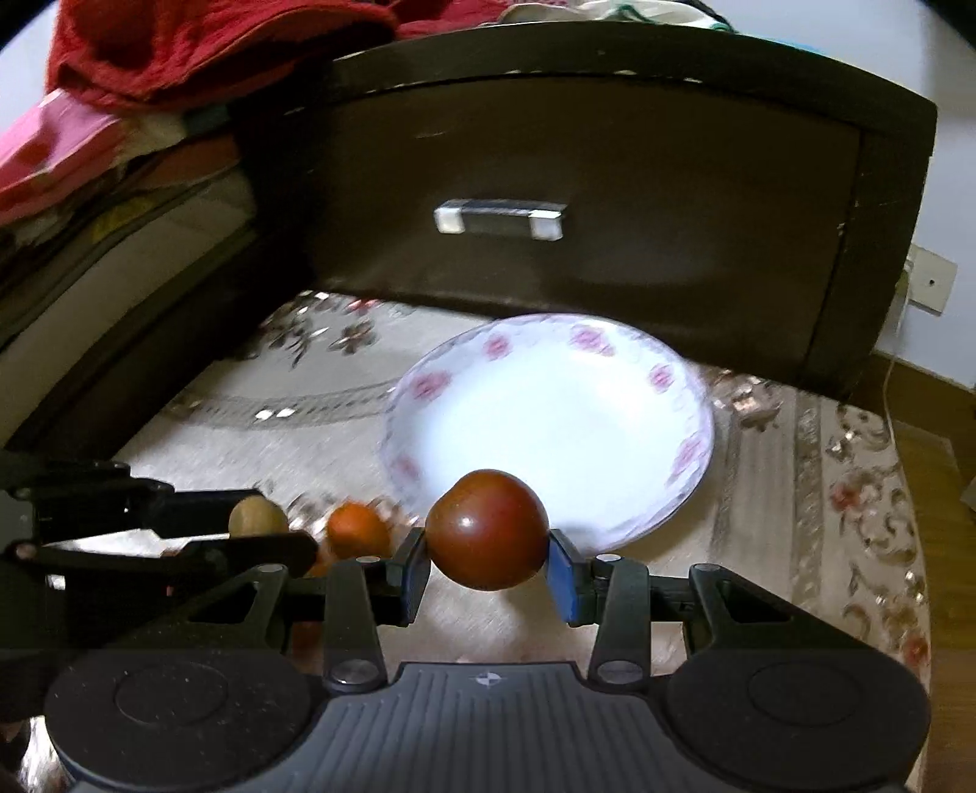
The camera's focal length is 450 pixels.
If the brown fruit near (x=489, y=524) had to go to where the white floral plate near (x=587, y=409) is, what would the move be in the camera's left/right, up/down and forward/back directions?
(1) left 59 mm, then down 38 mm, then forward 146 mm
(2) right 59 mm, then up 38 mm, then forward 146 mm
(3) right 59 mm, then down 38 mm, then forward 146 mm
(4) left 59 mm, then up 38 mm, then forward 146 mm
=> 2
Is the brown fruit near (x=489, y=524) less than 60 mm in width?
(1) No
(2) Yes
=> 2
